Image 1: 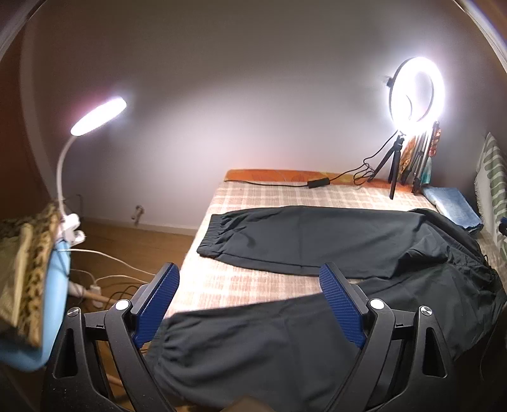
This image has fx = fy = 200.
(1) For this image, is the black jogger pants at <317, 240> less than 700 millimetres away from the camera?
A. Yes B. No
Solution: A. Yes
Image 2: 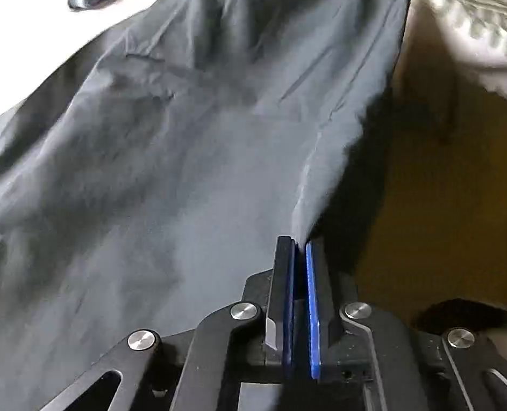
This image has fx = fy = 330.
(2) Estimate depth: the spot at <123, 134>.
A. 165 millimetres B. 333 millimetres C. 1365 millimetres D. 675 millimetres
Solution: A. 165 millimetres
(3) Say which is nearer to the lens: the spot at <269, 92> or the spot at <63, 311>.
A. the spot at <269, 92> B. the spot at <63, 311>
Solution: B. the spot at <63, 311>
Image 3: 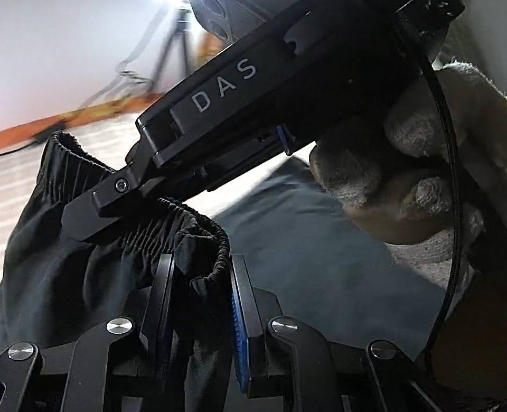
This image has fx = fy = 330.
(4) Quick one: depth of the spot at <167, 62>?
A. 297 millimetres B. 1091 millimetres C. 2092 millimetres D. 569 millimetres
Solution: D. 569 millimetres
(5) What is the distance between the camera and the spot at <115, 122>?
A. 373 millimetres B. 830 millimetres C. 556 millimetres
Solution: C. 556 millimetres
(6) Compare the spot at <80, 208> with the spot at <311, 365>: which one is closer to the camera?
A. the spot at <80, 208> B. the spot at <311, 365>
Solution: B. the spot at <311, 365>
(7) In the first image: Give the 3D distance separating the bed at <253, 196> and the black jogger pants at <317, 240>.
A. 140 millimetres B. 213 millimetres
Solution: B. 213 millimetres
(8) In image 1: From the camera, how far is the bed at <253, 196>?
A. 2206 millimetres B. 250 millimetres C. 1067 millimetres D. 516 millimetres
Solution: D. 516 millimetres
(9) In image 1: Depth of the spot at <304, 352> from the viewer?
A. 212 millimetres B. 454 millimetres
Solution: A. 212 millimetres
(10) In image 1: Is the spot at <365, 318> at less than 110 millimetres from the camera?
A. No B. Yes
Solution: B. Yes
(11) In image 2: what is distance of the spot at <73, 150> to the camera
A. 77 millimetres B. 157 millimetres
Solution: B. 157 millimetres
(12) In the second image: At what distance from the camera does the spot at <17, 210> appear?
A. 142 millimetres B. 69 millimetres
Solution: A. 142 millimetres
